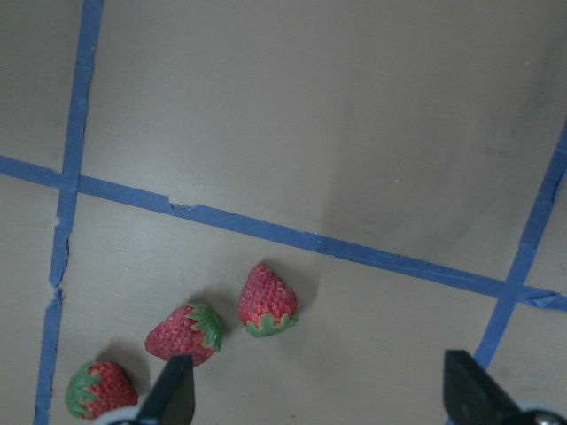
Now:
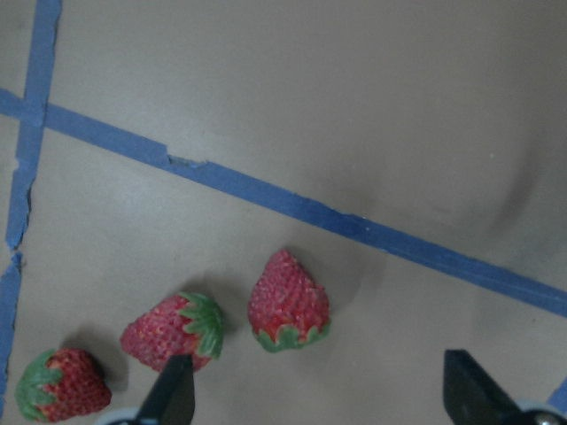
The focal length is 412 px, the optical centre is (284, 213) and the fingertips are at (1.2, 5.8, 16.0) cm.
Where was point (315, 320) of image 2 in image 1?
[285, 309]
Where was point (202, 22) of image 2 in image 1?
[187, 110]
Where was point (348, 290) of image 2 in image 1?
[311, 288]
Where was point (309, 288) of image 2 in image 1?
[280, 287]
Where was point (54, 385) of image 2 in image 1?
[95, 387]
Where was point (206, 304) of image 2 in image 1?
[207, 309]
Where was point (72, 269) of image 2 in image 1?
[102, 297]
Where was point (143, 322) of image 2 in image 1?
[161, 328]
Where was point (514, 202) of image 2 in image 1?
[418, 211]
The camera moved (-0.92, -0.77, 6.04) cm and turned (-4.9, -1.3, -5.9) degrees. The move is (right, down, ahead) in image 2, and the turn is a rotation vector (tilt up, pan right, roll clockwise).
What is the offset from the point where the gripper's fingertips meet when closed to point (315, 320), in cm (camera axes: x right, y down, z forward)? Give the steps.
Same point in image 1: (285, 309)
Lens distortion: small
Without the rotation = (285, 309) rotated by (4.9, 1.3, 5.9) degrees = (286, 273)
Parallax in y = 273 - 320 = -47 px
Pixels from centre = 273 - 213 = 60 px
Depth = (focal length × move down - pixels from centre × move ahead) / parallax = (412 × (-0.77) - 60 × 6.04) / (-47) = (-317.24 - 362.4) / (-47) = -679.64 / (-47) = 14.5 cm
Right of the camera = (x - centre x) × depth / focal length = (315 - 284) × 14.5 / 412 = 1.1 cm
Down from the camera = (y - centre y) × depth / focal length = (320 - 213) × 14.5 / 412 = 3.8 cm
Offset = (right, down, depth) - fingertips = (1.1, 3.8, 14.5) - (1.2, 5.8, 16.0) = (-0.1, -2.0, -1.5) cm
Is that point where the fingertips would close? no
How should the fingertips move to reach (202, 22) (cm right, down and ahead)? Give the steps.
Same point in image 1: (187, 110)
Lens distortion: small
Without the rotation = (187, 110) rotated by (4.9, 1.3, 5.9) degrees = (208, 63)
Parallax in y = 63 - 22 = 41 px
Pixels from centre = 63 - 213 = -150 px
Depth = (focal length × move down - pixels from centre × move ahead) / parallax = (412 × (-0.77) - (-150) × 6.04) / 41 = (-317.24 - (-906)) / 41 = 588.76 / 41 = 14.4 cm
Right of the camera = (x - centre x) × depth / focal length = (202 - 284) × 14.4 / 412 = -2.9 cm
Down from the camera = (y - centre y) × depth / focal length = (22 - 213) × 14.4 / 412 = -6.7 cm
Offset = (right, down, depth) - fingertips = (-2.9, -6.7, 14.4) - (1.2, 5.8, 16.0) = (-4.1, -12.5, -1.6) cm
Is that point where the fingertips would close? no
